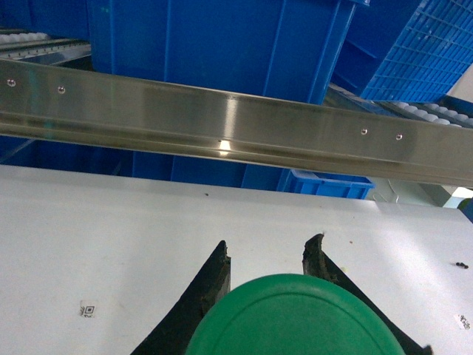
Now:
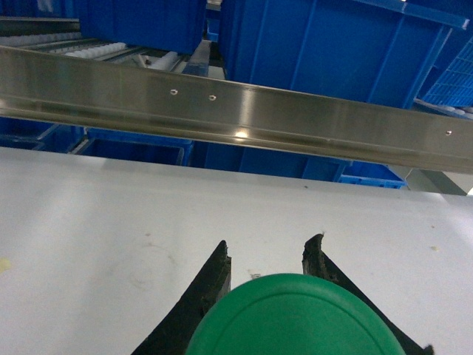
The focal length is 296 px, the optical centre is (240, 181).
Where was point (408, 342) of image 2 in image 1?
on the gripper
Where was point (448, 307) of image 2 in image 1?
hidden
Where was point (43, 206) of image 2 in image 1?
out of view
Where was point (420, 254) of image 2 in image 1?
hidden
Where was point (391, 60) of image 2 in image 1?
[280, 44]
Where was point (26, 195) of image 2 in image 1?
out of view
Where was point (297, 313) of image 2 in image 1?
on the gripper
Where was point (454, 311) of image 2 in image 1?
hidden
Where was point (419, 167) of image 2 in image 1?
[333, 172]
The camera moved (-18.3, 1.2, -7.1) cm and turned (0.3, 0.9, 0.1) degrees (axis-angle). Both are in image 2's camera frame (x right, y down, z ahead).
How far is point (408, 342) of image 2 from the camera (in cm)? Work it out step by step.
Same point in image 1: it moves with the camera, so can't triangulate
Depth by eye ≈ 7.9 cm
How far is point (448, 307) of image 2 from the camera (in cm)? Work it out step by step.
Same point in image 1: hidden, so can't triangulate
Depth by eye ≈ 39.6 cm
